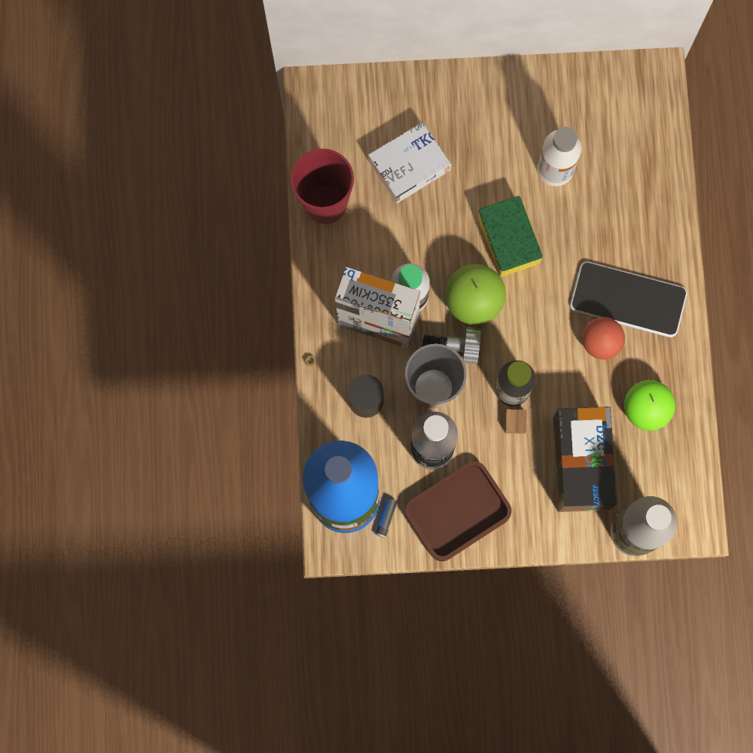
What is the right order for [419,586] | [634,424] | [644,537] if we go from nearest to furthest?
1. [644,537]
2. [634,424]
3. [419,586]

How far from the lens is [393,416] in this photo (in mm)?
2166

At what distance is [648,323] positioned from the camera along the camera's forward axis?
7.147ft

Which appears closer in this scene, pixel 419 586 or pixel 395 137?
pixel 395 137

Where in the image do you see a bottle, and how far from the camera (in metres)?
(433, 440), 1.984 metres

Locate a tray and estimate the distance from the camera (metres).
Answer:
[458, 511], 2.140 metres

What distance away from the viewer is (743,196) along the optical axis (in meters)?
2.849

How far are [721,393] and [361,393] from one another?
0.911m

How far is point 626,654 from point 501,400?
742 millimetres

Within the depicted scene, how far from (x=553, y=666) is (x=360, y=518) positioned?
82.4 centimetres

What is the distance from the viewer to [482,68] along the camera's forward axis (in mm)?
2254

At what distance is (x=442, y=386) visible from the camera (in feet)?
7.116

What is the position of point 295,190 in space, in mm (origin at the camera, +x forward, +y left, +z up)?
(2110, 104, 239)

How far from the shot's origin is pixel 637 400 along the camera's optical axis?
83.14 inches

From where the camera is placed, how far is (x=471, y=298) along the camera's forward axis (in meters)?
2.121

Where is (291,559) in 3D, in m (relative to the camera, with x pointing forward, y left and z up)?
(2.739, 0.143, -0.306)

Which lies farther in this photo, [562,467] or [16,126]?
[16,126]

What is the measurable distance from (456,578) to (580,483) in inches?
27.47

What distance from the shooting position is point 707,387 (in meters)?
2.170
